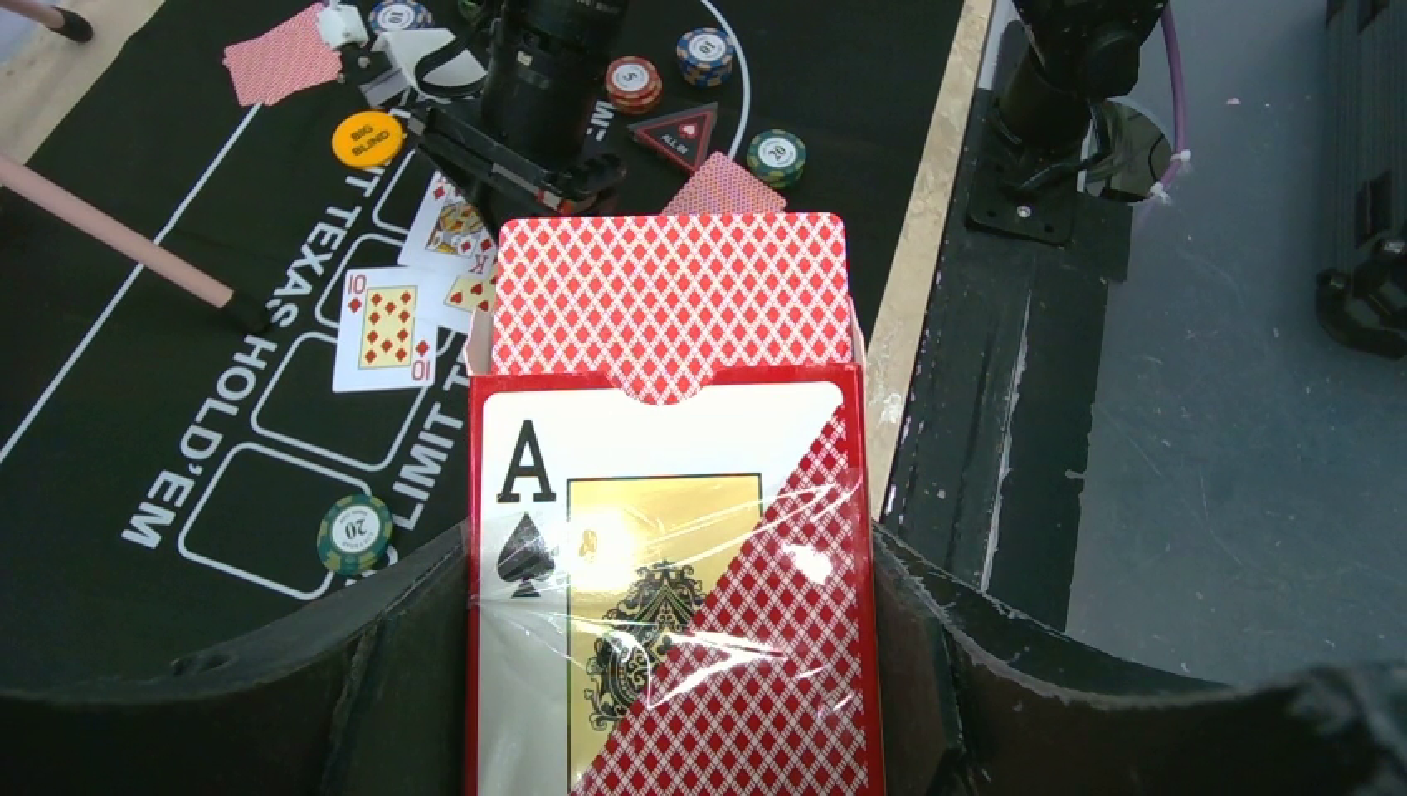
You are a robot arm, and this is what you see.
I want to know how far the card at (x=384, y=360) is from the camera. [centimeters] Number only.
45

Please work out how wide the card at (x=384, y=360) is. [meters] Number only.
0.06

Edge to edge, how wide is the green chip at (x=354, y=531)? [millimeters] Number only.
41

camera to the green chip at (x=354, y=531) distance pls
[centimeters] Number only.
40

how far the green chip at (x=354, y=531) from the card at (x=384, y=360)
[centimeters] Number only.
11

